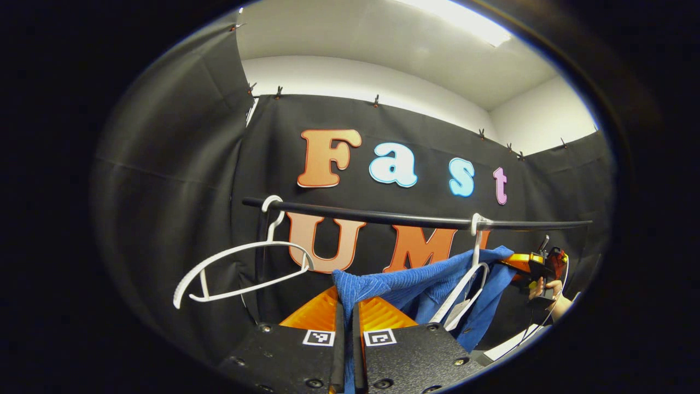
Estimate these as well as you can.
the spot at pixel (362,135)/the spot at pixel (228,262) farther from lens - the spot at pixel (362,135)
dist the spot at pixel (362,135) to the spot at pixel (351,149) - 0.110 m
depth reading for the spot at pixel (350,192) - 0.719 m
3D distance between the spot at pixel (367,291) and the spot at pixel (228,262) - 0.763 m
distance camera to the spot at pixel (351,149) - 0.756 m
